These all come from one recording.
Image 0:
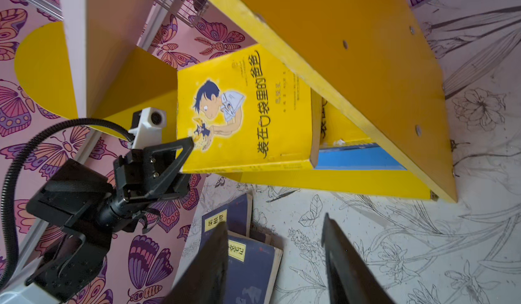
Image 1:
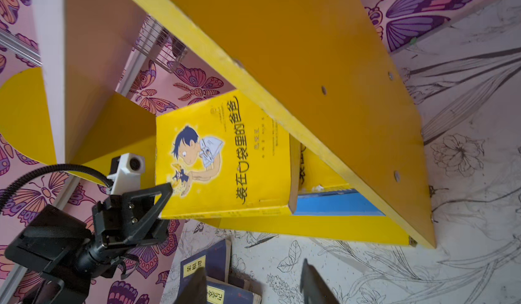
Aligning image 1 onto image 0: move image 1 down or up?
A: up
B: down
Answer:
A
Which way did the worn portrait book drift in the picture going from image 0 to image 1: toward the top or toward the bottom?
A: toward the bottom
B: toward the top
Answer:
A
